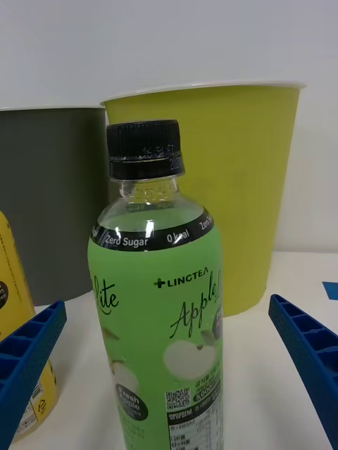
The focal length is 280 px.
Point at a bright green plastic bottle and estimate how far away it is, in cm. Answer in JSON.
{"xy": [156, 330], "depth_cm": 11.1}
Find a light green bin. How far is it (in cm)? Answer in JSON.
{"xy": [239, 183], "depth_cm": 23.8}
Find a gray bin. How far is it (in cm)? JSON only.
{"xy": [49, 203], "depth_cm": 30.1}
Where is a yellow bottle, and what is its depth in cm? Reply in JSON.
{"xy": [10, 309], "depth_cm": 17.3}
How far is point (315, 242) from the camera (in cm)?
41.9
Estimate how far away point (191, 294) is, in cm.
10.9
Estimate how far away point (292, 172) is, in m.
0.39
